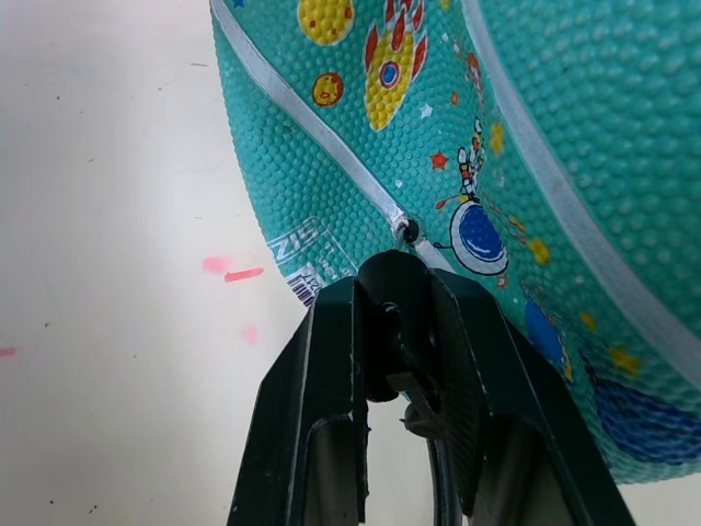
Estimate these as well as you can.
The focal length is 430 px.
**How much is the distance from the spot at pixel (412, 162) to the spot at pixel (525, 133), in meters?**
approx. 0.046 meters

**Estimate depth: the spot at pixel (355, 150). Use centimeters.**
approx. 11.0 centimeters

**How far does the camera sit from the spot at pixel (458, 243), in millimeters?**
approx. 102 millimeters

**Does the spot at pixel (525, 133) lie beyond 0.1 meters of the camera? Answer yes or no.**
no

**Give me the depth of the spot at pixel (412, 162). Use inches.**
approx. 4.2 inches

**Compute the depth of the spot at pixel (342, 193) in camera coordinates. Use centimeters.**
approx. 11.4 centimeters

